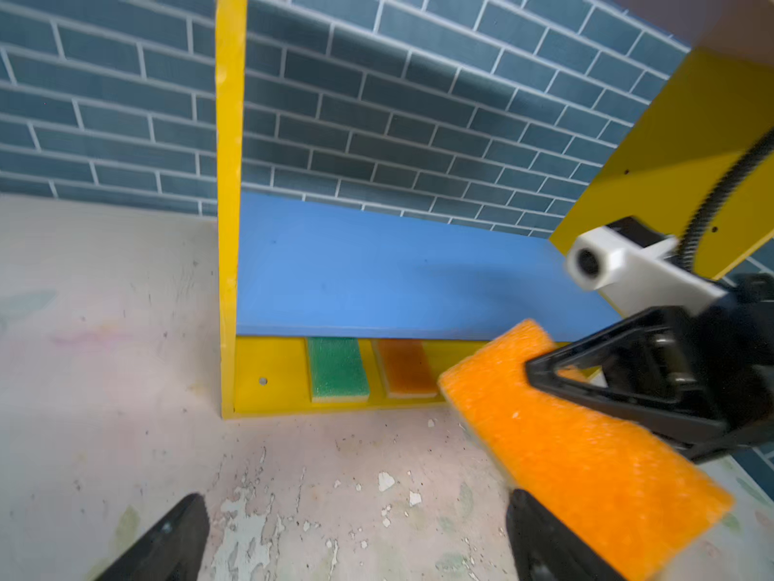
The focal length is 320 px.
Would a gripper moving from the green sponge seen at column 334, row 359 to the outer orange sponge seen at column 634, row 499 need to go rightward in the frame? Format: JSON
=> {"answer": "yes"}
To nest the green sponge seen at column 334, row 359 onto the outer orange sponge seen at column 634, row 499, which horizontal direction must the green sponge seen at column 334, row 359 move as the camera sees it: right or left? Format: JSON
=> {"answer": "right"}
If a function returns true when its first argument is nearer the camera, does `check(the outer orange sponge seen at column 634, row 499, the green sponge seen at column 334, row 359)` return true? Format: JSON
=> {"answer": "yes"}
A graduated filter darkens the photo progressively toward its bottom edge. Which of the green sponge seen at column 334, row 359 or the outer orange sponge seen at column 634, row 499 gets darkened more? Format: JSON
=> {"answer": "the outer orange sponge"}
